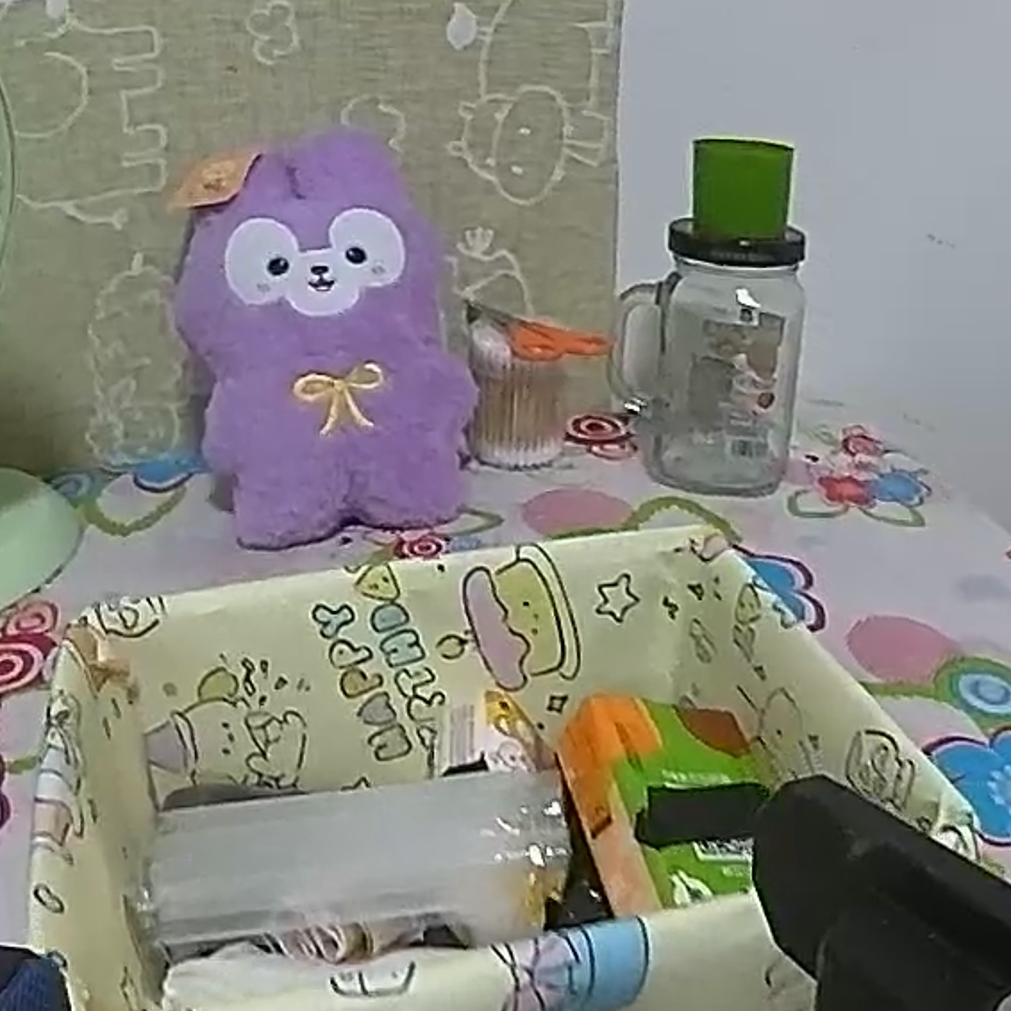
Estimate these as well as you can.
Scanning the image right to left, which of the purple plush toy near [306, 300] or the green lid near [733, 172] would the arm reach last? the purple plush toy
Shifting my gaze from the purple plush toy near [306, 300] to the green lid near [733, 172] in this shot, do my eyes move left or right? right
